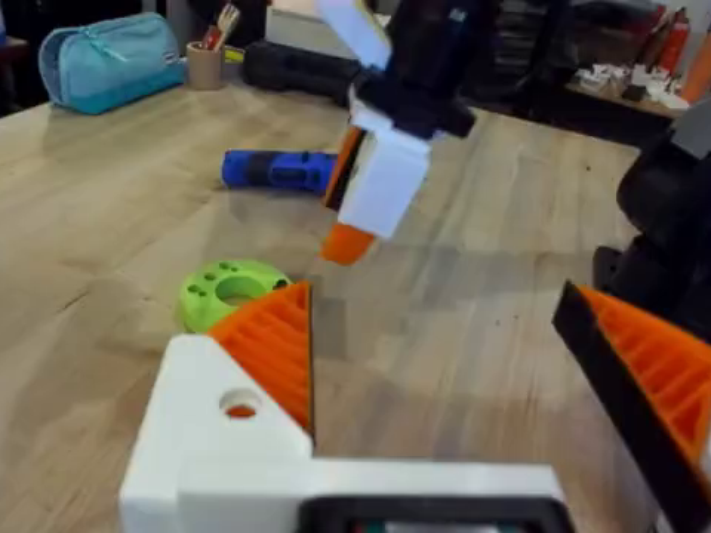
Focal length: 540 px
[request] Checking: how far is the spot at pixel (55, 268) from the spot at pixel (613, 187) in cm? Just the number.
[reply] 65.2
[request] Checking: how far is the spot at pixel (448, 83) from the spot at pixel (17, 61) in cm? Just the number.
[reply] 158.9
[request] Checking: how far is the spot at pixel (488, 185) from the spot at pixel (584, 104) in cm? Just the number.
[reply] 190.0
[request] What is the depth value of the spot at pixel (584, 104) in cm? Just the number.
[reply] 231.2
